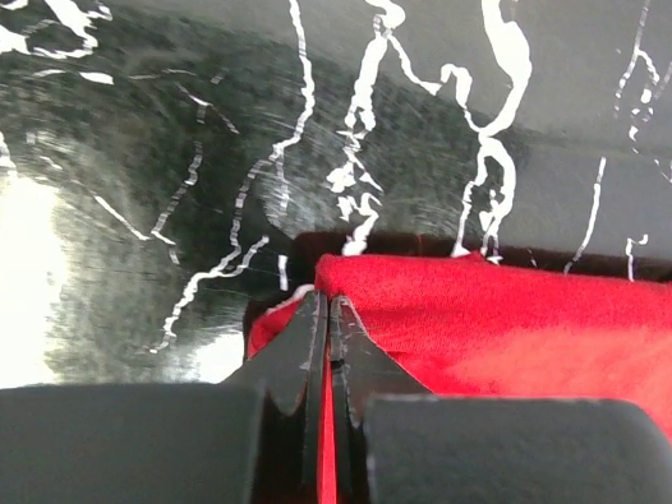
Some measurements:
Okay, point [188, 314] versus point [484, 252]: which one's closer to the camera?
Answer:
I'd say point [188, 314].
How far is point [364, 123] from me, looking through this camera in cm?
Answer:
Looks like 15.0 centimeters.
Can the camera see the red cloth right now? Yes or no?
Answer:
Yes
